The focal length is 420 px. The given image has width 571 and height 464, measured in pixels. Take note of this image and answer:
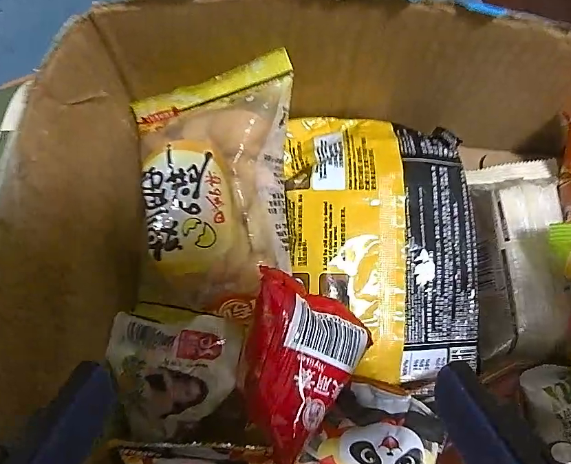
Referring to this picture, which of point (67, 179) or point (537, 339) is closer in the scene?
point (67, 179)

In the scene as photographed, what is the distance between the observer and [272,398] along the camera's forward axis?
0.438ft

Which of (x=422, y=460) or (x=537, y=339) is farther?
(x=537, y=339)

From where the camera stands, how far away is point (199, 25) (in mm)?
149

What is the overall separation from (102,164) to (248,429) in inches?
5.18

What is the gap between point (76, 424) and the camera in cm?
8.1

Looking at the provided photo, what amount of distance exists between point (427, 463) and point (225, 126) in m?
0.160

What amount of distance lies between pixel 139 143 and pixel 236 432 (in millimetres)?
141

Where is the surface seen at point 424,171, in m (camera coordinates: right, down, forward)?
(0.065, -0.028, 0.189)

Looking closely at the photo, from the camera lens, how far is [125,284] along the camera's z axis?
18.8cm

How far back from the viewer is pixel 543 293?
182 mm

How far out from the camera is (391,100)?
19.6 centimetres

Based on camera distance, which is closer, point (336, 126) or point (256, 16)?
point (256, 16)

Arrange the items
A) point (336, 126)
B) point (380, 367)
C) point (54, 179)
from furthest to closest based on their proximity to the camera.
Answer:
point (336, 126)
point (380, 367)
point (54, 179)

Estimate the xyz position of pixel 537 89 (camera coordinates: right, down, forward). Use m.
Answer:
(0.129, -0.073, 0.179)

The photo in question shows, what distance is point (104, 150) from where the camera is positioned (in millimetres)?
170

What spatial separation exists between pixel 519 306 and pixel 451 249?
0.048 metres

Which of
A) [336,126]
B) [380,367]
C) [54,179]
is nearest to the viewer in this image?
[54,179]

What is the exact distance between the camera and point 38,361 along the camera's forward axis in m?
0.122

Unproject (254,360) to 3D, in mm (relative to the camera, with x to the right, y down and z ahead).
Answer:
(-10, 44, 141)

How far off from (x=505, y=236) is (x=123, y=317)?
0.189 m

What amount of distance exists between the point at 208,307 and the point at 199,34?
0.369 feet

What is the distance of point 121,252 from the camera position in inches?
7.26
